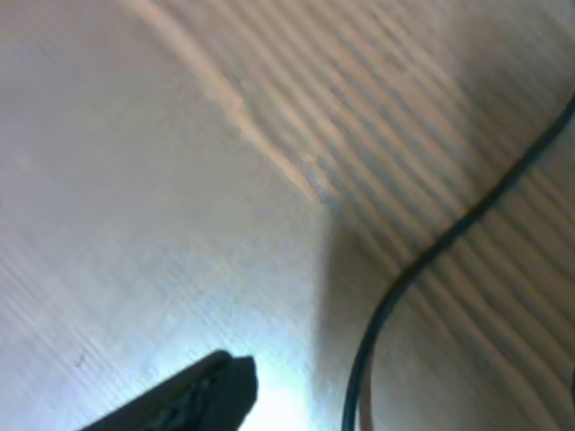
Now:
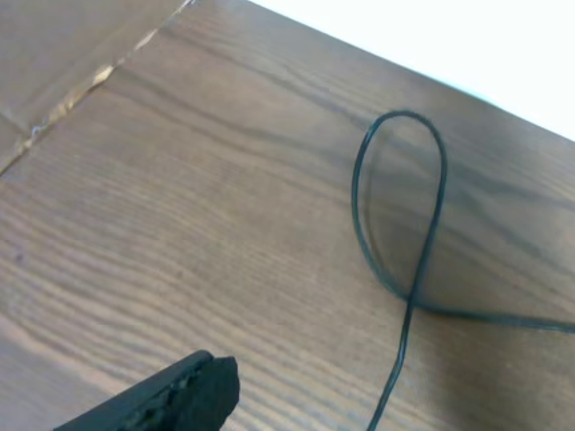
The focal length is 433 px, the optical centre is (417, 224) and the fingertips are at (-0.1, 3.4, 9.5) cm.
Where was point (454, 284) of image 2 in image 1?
out of view
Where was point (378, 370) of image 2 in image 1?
[526, 123]
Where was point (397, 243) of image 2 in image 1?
out of view
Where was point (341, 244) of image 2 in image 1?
out of view
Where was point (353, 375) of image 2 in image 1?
[487, 114]
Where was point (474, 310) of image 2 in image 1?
out of view
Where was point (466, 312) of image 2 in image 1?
out of view
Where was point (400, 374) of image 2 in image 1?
[555, 140]
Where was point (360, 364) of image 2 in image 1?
[503, 103]
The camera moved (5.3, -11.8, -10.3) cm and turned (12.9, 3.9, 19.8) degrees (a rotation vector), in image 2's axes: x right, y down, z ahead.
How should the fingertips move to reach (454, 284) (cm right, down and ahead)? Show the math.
Match in image 1: out of view, so can't triangulate
Estimated depth ≈ 33.9 cm
Right of the camera = (x - centre x) * depth / focal length = (454 - 417) * 33.9 / 433 = 2.9 cm
Down from the camera = (y - centre y) * depth / focal length = (284 - 224) * 33.9 / 433 = 4.7 cm
From the fingertips = (right, down, depth) - fingertips = (2.9, 4.7, 33.9) - (-0.1, 3.4, 9.5) = (3.0, 1.3, 24.4) cm
Between the fingers? no
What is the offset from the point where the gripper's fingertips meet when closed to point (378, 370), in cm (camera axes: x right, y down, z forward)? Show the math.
Match in image 1: (526, 123)
Lens distortion: small
Without the rotation = (526, 123) rotated by (-12.9, -3.9, -19.8) degrees = (470, 197)
Disparity in y = 197 - 370 = -173 px
Pixels from centre = 197 - 224 = -27 px
Depth = (focal length * move down - pixels from centre * move ahead) / disparity = (433 * (-11.8) - (-27) * (-10.3)) / (-173) = (-5109.4 - 278.1) / (-173) = -5387.5 / (-173) = 31.1 cm
Right of the camera = (x - centre x) * depth / focal length = (378 - 417) * 31.1 / 433 = -2.8 cm
Down from the camera = (y - centre y) * depth / focal length = (370 - 224) * 31.1 / 433 = 10.5 cm
From the fingertips = (right, down, depth) - fingertips = (-2.8, 10.5, 31.1) - (-0.1, 3.4, 9.5) = (-2.7, 7.1, 21.6) cm
Between the fingers? no
